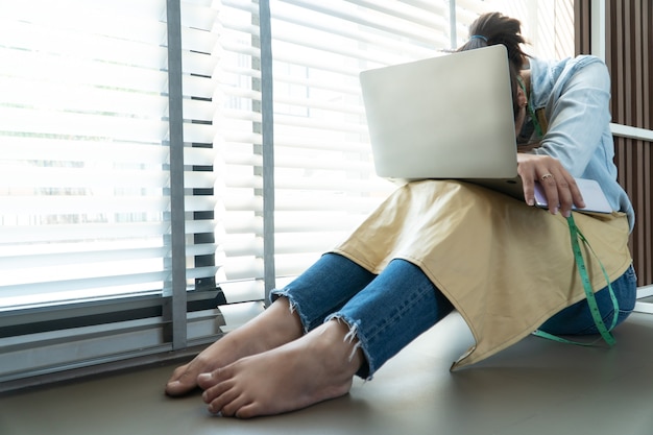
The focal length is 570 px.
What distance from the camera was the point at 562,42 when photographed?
7.29 feet

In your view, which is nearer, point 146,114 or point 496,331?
point 496,331

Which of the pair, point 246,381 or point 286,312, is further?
point 286,312

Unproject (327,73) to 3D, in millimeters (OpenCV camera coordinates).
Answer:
(2, -449, 1765)

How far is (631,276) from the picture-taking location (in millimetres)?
1248

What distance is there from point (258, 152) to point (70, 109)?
49cm

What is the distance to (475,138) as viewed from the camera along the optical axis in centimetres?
98

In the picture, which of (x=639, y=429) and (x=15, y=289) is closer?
(x=639, y=429)

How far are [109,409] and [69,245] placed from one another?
42 cm

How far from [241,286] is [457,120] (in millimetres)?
723

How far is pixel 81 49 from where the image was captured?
1.19 metres

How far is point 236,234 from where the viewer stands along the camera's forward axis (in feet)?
4.87

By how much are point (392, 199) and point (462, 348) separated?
14.8 inches

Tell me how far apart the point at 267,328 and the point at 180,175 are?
446 mm

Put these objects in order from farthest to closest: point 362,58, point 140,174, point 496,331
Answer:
1. point 362,58
2. point 140,174
3. point 496,331

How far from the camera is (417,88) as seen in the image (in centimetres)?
104

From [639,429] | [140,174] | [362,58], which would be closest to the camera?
[639,429]

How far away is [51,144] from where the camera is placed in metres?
1.14

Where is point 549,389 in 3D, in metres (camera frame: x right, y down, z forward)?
(0.37, 0.29, 0.95)

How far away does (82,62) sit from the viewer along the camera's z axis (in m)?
1.19

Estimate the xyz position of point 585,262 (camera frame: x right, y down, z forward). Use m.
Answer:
(0.52, 0.09, 1.13)

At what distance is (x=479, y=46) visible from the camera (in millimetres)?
1270

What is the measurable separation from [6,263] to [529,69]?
1229mm
